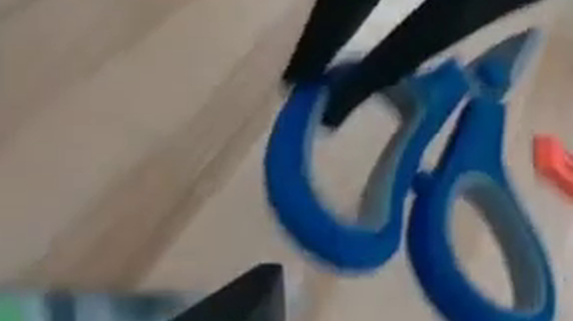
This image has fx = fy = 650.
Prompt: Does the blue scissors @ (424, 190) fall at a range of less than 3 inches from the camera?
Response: No

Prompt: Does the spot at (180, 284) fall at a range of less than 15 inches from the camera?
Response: Yes

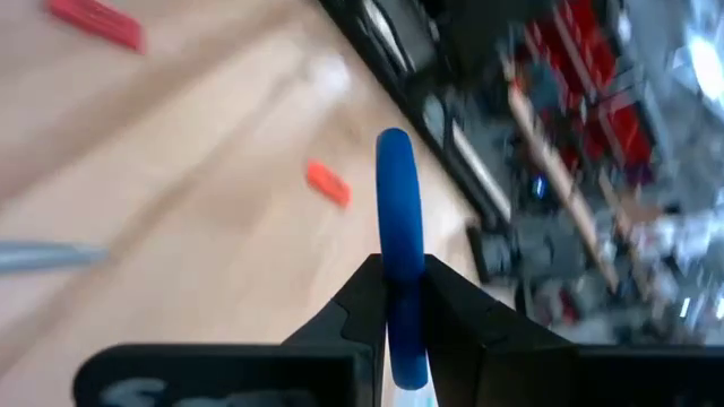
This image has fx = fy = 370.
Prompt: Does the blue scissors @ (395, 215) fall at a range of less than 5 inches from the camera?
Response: Yes

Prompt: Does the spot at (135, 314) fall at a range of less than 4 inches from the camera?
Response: No

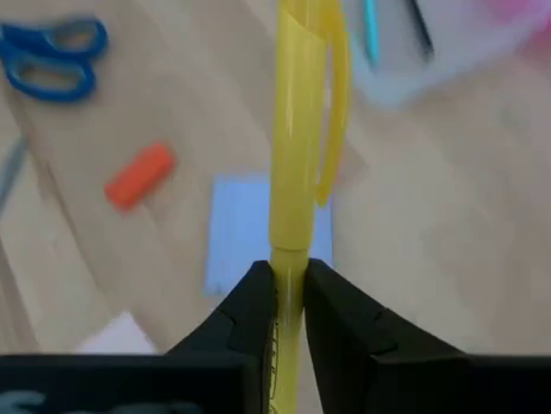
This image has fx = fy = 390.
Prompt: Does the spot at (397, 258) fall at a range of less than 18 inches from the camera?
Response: Yes

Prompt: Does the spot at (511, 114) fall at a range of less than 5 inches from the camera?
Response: No

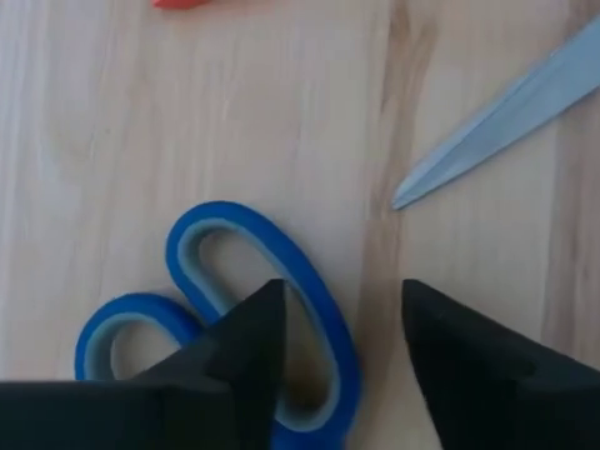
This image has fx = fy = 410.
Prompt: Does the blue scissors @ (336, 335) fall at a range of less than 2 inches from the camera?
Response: No

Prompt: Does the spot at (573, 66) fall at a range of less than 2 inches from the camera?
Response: No

